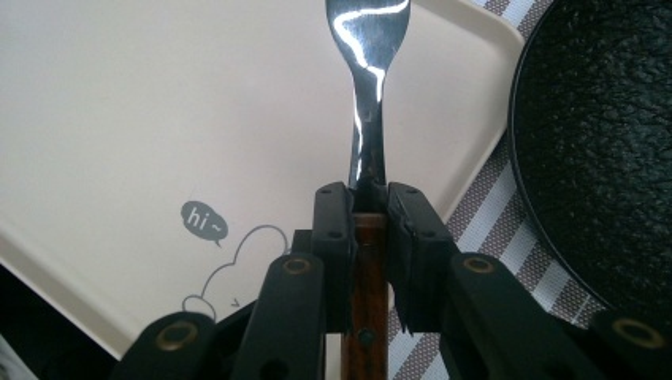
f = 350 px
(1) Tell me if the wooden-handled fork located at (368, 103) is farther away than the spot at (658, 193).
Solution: No.
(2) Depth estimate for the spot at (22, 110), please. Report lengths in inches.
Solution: Around 8.9 in.
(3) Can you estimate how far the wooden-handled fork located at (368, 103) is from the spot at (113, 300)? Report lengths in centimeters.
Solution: Around 19.9 cm.
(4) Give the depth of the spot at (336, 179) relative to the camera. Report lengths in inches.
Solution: Around 7.7 in.
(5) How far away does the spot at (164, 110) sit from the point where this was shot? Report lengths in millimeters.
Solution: Around 213 mm.
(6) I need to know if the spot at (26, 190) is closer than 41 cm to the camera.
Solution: Yes.
